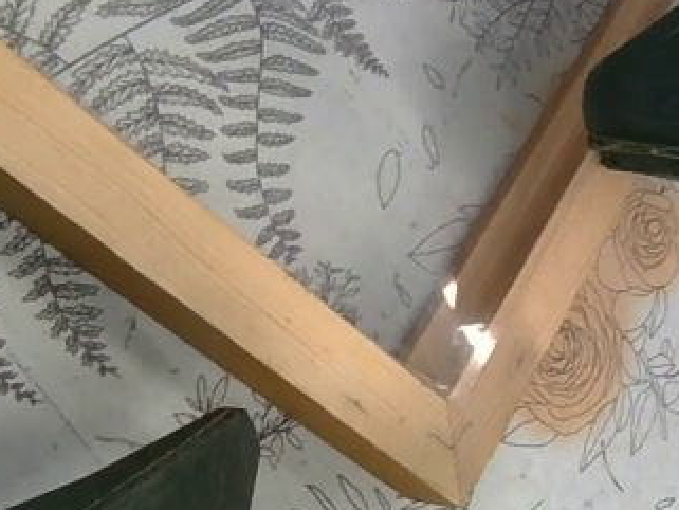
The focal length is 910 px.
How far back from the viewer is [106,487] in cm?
11.1

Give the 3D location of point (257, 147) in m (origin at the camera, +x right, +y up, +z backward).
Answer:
(-0.015, 0.020, -0.180)

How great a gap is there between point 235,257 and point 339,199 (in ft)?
0.127

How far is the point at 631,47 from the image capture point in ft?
0.511

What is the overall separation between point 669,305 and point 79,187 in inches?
5.92

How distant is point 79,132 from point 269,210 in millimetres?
44

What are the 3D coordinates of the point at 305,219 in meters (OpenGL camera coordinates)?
(-0.006, 0.007, -0.183)

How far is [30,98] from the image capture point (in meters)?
0.143

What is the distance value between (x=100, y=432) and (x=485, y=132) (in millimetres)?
102

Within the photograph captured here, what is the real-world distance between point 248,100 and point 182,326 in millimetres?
46

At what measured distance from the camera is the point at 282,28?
185mm

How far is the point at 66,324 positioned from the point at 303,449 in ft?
0.157

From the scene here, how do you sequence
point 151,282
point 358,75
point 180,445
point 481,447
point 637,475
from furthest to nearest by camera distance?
point 637,475, point 358,75, point 481,447, point 151,282, point 180,445

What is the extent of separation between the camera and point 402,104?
0.196m

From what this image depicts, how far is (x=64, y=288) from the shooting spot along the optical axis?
162 millimetres

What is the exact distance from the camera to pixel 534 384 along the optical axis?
8.02 inches

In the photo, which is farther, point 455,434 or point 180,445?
point 455,434

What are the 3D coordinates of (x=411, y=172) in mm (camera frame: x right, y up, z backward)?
(16, 17, -195)

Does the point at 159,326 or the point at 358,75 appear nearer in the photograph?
the point at 159,326

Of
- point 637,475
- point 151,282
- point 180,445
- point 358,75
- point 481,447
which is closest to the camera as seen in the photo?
point 180,445

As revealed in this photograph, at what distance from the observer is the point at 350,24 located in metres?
0.192

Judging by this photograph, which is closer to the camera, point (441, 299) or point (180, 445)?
point (180, 445)

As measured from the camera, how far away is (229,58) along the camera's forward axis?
180mm
